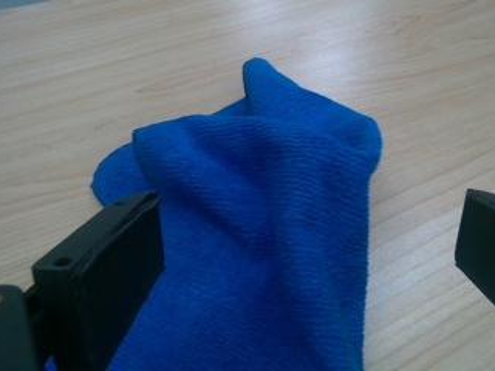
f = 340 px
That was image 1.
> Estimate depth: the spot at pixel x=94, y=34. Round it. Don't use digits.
thirty centimetres
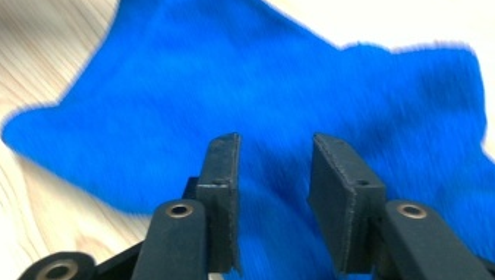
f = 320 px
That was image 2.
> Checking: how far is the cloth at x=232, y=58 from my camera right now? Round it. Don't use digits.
seventeen centimetres
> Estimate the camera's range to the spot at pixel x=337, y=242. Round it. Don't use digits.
eight centimetres
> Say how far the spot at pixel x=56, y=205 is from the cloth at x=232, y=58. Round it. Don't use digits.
eleven centimetres
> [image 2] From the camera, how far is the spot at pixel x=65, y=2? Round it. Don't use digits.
twenty-two centimetres
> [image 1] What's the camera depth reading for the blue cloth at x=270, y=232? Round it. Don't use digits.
sixteen centimetres
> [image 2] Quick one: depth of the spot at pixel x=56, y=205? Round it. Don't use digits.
fourteen centimetres
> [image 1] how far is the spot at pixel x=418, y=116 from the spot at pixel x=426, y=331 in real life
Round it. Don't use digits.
fourteen centimetres
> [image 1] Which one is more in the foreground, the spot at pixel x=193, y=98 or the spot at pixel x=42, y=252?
the spot at pixel x=42, y=252
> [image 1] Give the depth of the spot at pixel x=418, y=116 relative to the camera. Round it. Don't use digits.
twenty-two centimetres
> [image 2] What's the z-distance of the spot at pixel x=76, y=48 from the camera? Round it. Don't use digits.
twenty centimetres
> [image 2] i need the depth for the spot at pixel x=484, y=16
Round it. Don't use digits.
twenty-two centimetres
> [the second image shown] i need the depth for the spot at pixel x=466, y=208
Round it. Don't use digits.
twelve centimetres
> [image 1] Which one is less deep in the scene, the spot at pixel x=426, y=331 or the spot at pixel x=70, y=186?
the spot at pixel x=426, y=331
